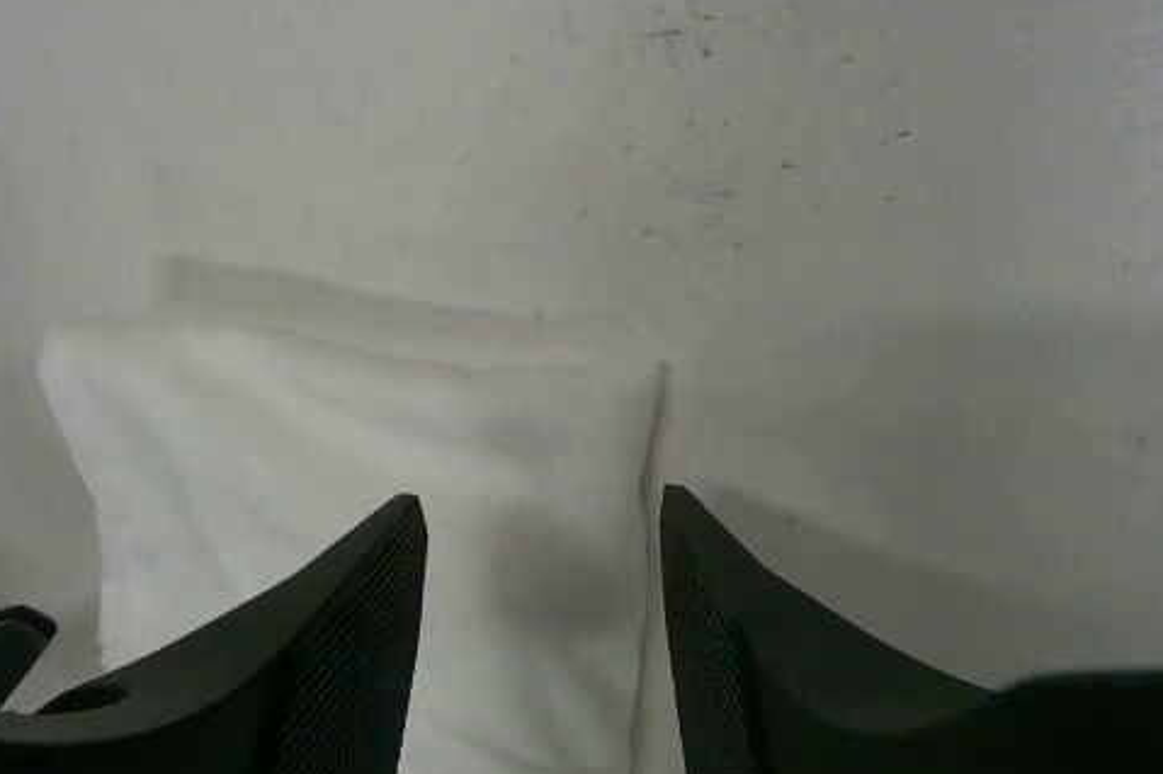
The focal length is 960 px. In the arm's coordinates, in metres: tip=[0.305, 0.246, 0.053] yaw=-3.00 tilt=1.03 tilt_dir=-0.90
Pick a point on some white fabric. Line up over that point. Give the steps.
White fabric: at (231, 445)
Where the gripper would land: (644, 488)
Error right in the image ≈ -0.095 m
Error up in the image ≈ 0.005 m
Image right, in the arm's axes = (cos(yaw), sin(yaw)) = (cos(-3.00), sin(-3.00)) = (-0.990, -0.141)
Image up, in the arm's axes = (-sin(yaw), cos(yaw)) = (0.141, -0.990)
Move = error right × image right + error up × image up = -0.095 × (-0.990, -0.141) + 0.005 × (0.141, -0.990) = (0.095, 0.008) m
Target = tip + move = (0.305, 0.246) + (0.095, 0.008) = (0.400, 0.254) m
Length of the move = √(0.095² + 0.008²) = 0.095 m
Already lined up (within 0.02 m)? 0.095 ≥ 0.02, so no
